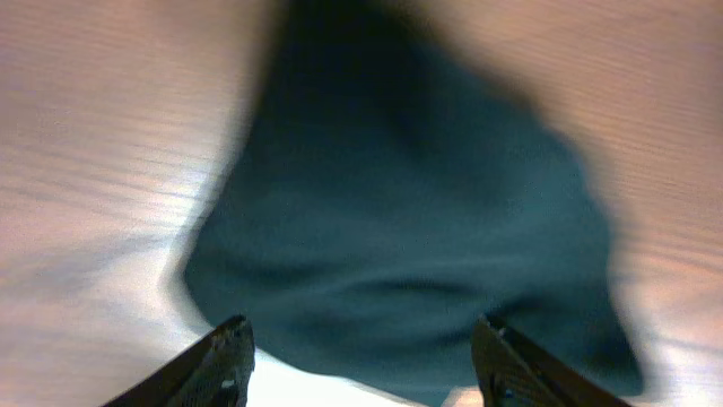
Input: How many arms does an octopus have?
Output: Eight
Input: Estimate how far from the lens the dark cloth @ x=394, y=226 is.
Output: 8.3 in
Input: Which is farther out, the point at x=511, y=60 or the point at x=437, y=319?
Output: The point at x=437, y=319
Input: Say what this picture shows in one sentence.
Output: A blurry close view shows a dark teal cloth on a brownish surface, with two black gripper tips at the bottom.
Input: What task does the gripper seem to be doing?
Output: Probably picking up or folding a cloth
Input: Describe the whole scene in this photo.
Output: A dark blue-green cloth lies on a light brown surface that looks like wood. Two black gripper fingers reach in from the bottom edge. The picture is blurry, and there is a bright patch near the bottom.
Input: Guess how far the point at x=134, y=297 is from the lens.
Output: 7.8 in
